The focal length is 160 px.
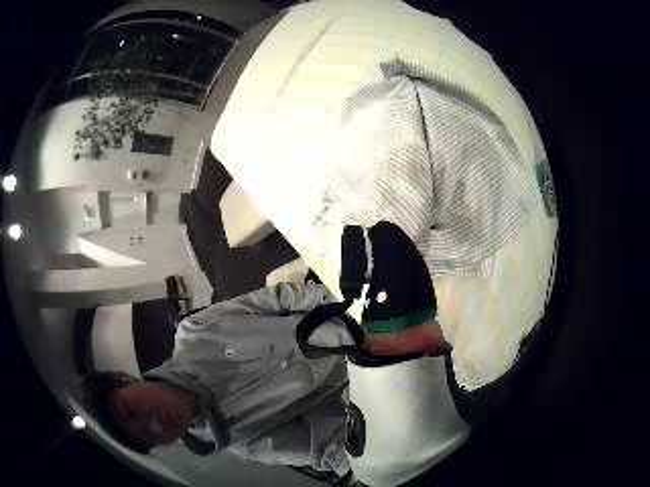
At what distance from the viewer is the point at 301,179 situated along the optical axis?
0.295 m

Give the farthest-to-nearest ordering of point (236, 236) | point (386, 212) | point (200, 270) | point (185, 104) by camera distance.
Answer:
point (200, 270), point (185, 104), point (236, 236), point (386, 212)

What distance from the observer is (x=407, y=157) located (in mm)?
145

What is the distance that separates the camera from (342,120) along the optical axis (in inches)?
8.40

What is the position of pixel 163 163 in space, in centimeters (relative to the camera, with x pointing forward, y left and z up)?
(207.8, 212.7, 118.4)

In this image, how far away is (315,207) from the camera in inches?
10.52

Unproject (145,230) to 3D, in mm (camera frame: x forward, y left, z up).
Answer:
(2487, 2924, 42)

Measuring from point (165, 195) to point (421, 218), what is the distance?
12.137 ft

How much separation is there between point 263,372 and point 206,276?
8.911ft

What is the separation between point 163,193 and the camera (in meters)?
2.572

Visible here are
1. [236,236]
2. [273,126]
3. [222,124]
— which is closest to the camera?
[273,126]

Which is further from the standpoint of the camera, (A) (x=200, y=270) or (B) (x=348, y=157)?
(A) (x=200, y=270)

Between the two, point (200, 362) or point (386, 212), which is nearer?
point (386, 212)

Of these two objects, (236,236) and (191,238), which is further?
(191,238)

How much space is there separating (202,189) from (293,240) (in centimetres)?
278.2

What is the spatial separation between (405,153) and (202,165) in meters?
3.178

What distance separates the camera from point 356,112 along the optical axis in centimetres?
19.4

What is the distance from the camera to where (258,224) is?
92.9 centimetres

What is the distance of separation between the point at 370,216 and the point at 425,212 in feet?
0.219

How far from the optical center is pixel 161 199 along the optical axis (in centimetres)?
259.9

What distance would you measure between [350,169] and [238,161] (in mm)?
381

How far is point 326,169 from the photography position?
0.807 ft

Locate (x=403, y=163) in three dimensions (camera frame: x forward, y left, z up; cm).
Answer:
(15.0, -13.7, 8.2)
